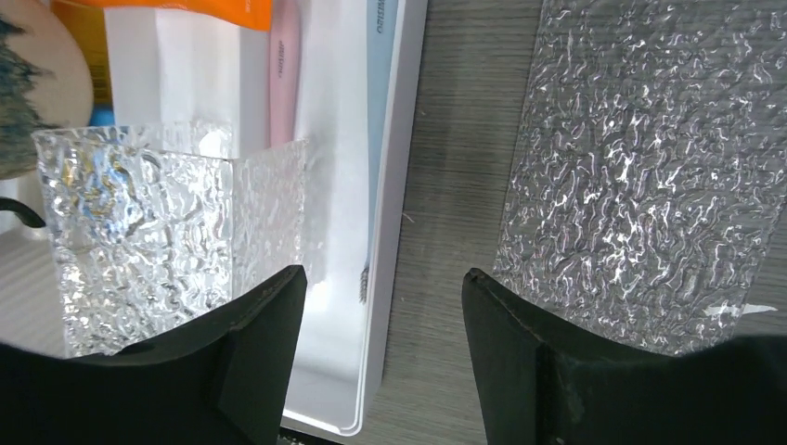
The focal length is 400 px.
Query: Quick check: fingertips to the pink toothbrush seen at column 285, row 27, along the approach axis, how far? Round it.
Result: About 14 cm
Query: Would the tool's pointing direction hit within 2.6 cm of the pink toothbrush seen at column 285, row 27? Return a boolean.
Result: False
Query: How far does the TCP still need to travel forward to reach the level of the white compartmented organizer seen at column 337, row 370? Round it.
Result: About 2 cm
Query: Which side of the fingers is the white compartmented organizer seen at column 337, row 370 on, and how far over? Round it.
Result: Left by 3 cm
